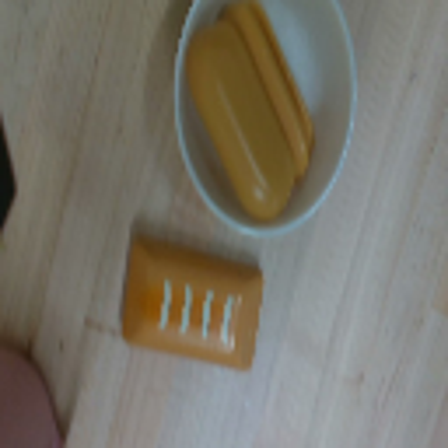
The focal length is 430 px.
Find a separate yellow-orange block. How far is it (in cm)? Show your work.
Pixel: (194, 306)
Endpoints: (128, 287), (257, 318)
Size in pixels = √((257 - 128)² + (318 - 287)²) = 133 px
Physical size ≈ 9.0 cm
Distance = focal length × physical size / size in pixels = 430 × 9.0 / 133 = 29.1 cm
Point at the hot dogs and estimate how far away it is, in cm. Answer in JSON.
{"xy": [250, 106], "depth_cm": 26.7}
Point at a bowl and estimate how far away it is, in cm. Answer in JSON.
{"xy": [334, 106], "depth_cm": 29.5}
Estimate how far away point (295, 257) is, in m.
0.318
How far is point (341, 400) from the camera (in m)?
0.327
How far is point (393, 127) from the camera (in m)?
0.318
